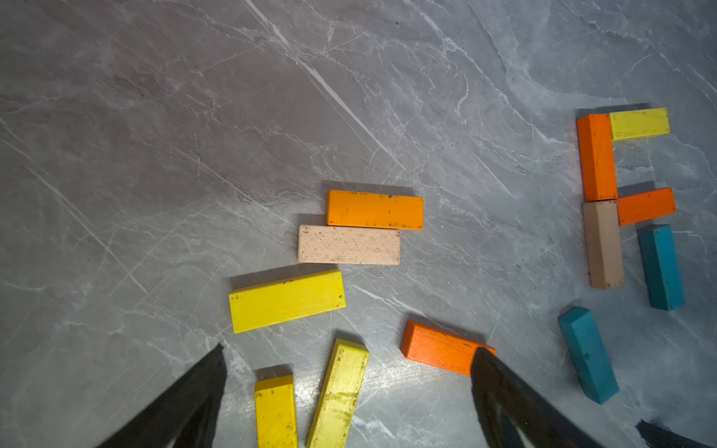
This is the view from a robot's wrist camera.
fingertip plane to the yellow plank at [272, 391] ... 55 mm
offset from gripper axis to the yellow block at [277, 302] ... Left by 57 mm and down by 54 mm
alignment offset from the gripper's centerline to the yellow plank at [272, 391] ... Left by 60 mm and down by 109 mm
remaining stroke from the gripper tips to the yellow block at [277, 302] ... 86 mm
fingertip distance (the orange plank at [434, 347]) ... 158 mm
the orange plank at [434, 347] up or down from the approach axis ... Down
